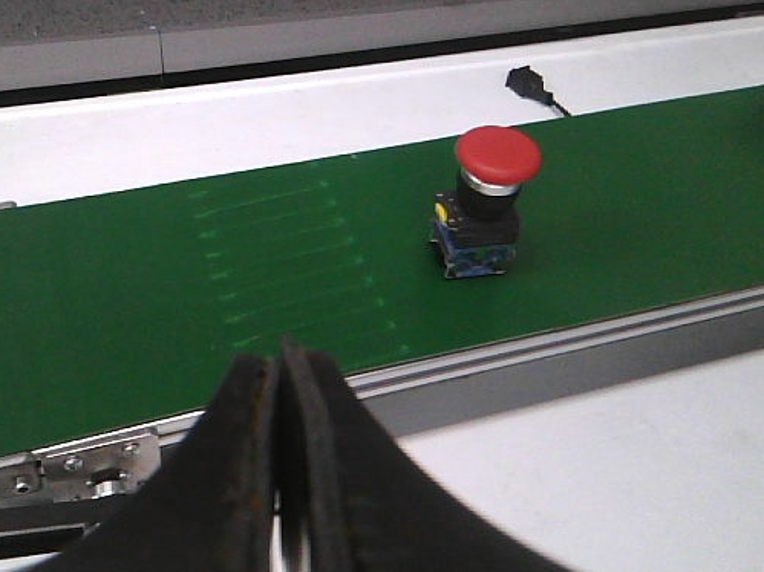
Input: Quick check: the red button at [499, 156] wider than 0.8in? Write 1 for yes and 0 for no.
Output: 1
